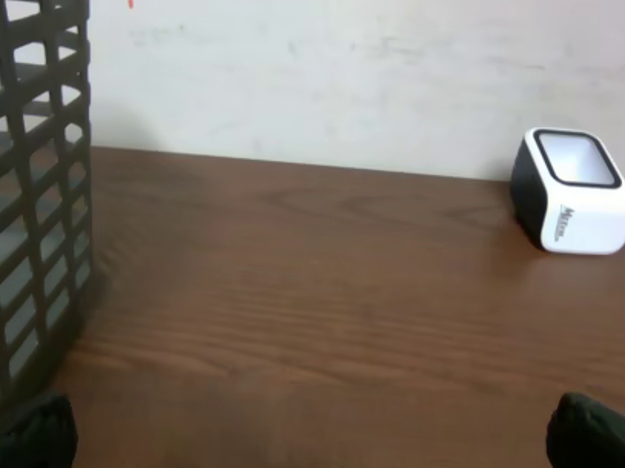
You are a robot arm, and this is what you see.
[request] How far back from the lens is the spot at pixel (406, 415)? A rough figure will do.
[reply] 30 cm
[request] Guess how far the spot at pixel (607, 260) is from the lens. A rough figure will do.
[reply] 49 cm
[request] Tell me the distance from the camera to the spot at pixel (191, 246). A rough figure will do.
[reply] 44 cm
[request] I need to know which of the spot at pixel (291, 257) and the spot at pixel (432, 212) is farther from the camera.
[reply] the spot at pixel (432, 212)
